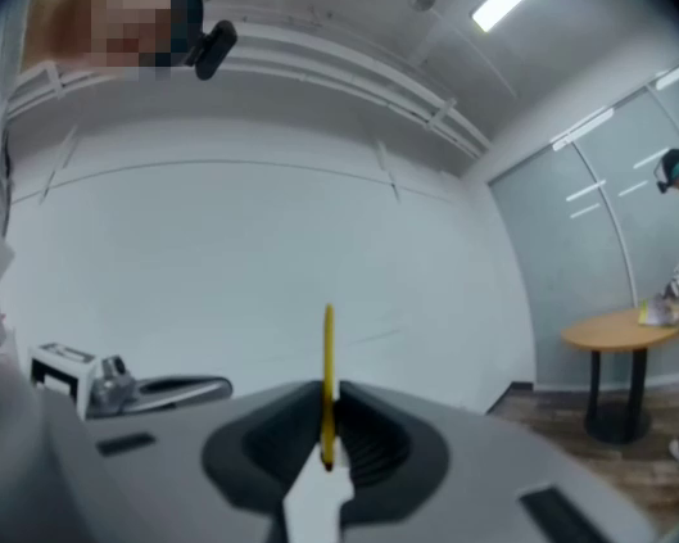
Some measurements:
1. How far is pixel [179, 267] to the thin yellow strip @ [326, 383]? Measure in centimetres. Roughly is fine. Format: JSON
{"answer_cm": 92}
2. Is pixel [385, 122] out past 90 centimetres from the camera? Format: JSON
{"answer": true}
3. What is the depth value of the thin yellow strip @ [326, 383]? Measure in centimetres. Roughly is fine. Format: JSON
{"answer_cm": 10}
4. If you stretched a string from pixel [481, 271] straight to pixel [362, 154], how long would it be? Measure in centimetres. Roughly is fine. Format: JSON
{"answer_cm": 159}
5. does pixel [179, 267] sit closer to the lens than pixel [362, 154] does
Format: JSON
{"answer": true}
